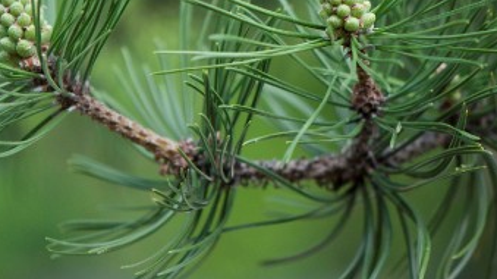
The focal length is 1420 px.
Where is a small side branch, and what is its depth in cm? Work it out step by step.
Position in the image: (264, 169)
Endpoints: (59, 102), (443, 146)
Apparent span = sqrt((443 - 59)^2 + (146 - 102)^2) = 387 px
Real span ≈ 10.0 cm
Distance = focal length * real span / apparent span = 1420 * 10.0 / 387 = 36.7 cm
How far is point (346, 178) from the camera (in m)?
0.377
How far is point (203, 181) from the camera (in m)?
0.366
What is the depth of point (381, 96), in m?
0.351
